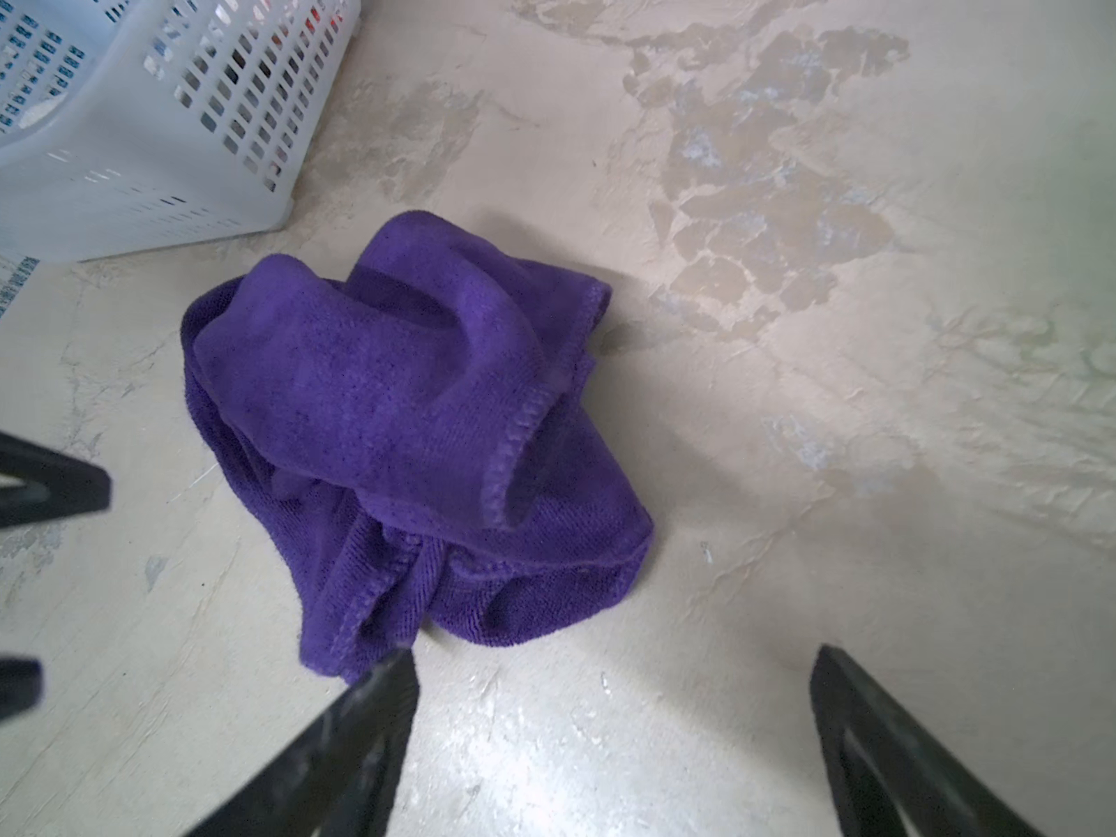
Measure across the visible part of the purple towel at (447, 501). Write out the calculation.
Real size ≈ 14.9 cm
Endpoints: (367, 246), (493, 646)
Size in the image = sqrt((493 - 367)^2 + (646 - 246)^2) = 419 px
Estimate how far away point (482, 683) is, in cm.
17.3
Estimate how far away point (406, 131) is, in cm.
29.3
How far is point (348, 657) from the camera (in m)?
0.145
